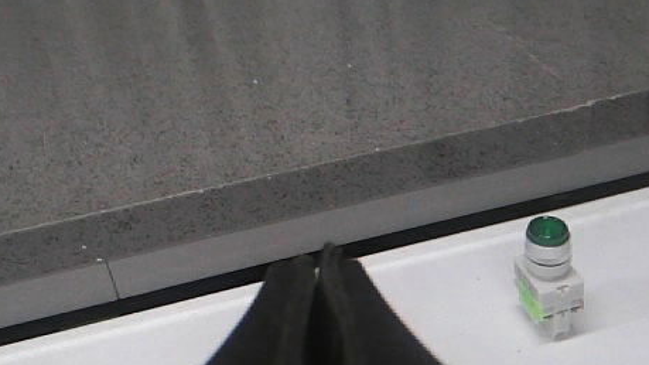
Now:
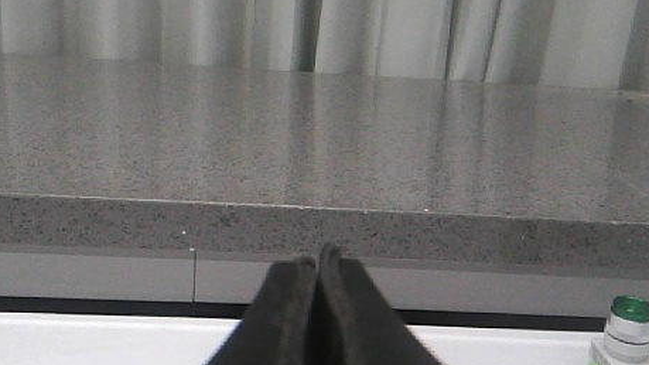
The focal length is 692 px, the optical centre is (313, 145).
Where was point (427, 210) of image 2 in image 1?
[332, 156]
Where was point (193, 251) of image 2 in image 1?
[100, 260]
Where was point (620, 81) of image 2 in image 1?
out of view
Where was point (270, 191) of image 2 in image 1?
[165, 174]
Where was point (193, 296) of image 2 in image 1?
[116, 294]
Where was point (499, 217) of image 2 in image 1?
[406, 146]
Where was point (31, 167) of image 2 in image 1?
out of view
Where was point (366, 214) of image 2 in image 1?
[271, 179]
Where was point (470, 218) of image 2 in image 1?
[377, 155]
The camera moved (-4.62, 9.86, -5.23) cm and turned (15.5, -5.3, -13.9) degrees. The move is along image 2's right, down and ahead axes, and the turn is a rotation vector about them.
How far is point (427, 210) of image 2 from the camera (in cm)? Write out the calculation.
Match in image 1: (332, 156)
Lens distortion: small
Without the rotation = (332, 156) rotated by (-15.5, 5.3, 13.9) degrees = (371, 360)
Disparity in y = 360 − 210 = 150 px
Pixels from centre = 360 − 145 = 215 px
Depth = (focal length × move down − pixels from centre × move ahead) ÷ disparity = (692 × 9.86 − 215 × (-5.23)) ÷ 150 = (6823.12 − (-1124.45)) ÷ 150 = 7947.57 ÷ 150 = 53.0 cm
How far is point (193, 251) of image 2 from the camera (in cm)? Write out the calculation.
Match in image 1: (100, 260)
Lens distortion: small
Without the rotation = (100, 260) rotated by (-15.5, 5.3, 13.9) degrees = (109, 407)
Disparity in y = 407 − 251 = 156 px
Pixels from centre = 407 − 145 = 262 px
Depth = (focal length × move down − pixels from centre × move ahead) ÷ disparity = (692 × 9.86 − 262 × (-5.23)) ÷ 156 = (6823.12 − (-1370.26)) ÷ 156 = 8193.38 ÷ 156 = 52.5 cm
